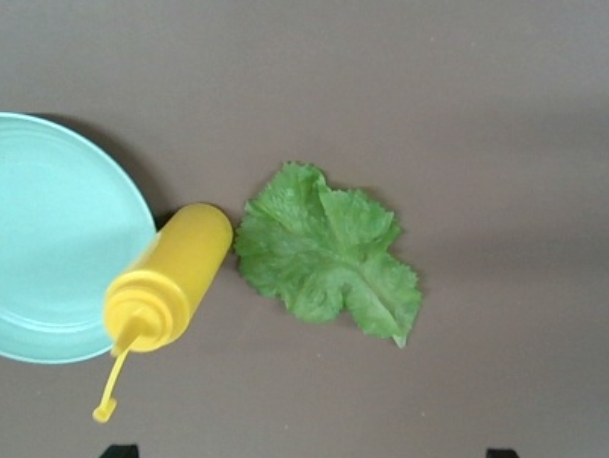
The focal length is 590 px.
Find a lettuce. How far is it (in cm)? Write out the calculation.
Pixel: (331, 254)
Endpoints: (245, 210), (420, 301)
Size in pixels = sqrt((420 - 245)**2 + (301 - 210)**2) = 197 px
Real size ~ 15.3 cm
Depth = focal length * real size / size in pixels = 590 * 15.3 / 197 = 45.8 cm
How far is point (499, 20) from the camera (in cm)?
39.3
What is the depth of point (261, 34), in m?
0.398
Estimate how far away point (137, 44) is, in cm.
40.1
